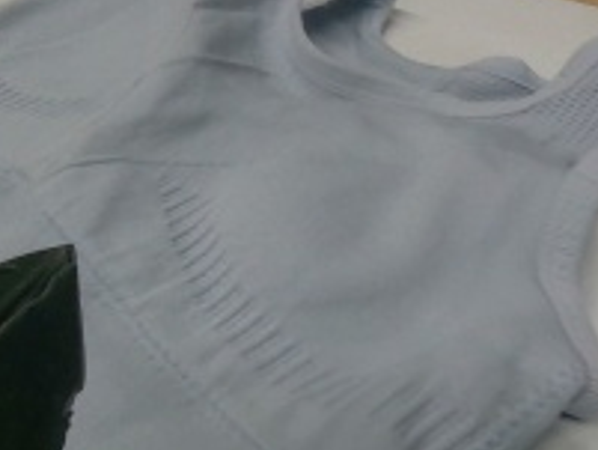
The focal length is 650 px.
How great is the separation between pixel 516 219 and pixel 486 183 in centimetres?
2.0

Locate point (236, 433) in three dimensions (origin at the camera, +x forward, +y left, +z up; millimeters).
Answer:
(156, 15, -51)

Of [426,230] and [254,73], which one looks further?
[254,73]

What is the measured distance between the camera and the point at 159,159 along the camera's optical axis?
22.3cm

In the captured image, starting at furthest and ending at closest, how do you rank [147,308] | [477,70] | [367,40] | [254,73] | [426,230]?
[367,40]
[477,70]
[254,73]
[426,230]
[147,308]

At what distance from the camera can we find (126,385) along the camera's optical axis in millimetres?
167

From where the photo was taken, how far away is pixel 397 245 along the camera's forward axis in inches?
7.94

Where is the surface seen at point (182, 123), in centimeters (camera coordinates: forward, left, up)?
(23.6, 4.2, 3.7)

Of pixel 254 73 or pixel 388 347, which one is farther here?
pixel 254 73

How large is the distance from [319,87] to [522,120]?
0.284 ft

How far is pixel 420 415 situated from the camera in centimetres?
15.8

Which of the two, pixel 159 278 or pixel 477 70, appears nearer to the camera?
pixel 159 278

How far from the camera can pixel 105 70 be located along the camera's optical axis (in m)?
0.273

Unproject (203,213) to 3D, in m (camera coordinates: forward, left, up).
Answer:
(0.210, 0.031, 0.004)

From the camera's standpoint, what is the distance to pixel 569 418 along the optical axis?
16.5cm

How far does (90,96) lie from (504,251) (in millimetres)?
165

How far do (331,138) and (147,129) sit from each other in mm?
68

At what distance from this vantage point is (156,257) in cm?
19.4

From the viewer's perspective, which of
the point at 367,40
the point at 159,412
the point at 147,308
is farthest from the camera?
the point at 367,40

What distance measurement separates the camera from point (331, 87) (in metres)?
0.285

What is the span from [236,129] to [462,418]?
13.7 cm

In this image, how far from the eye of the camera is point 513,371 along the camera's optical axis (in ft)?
0.539

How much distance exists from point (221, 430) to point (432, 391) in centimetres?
5.4
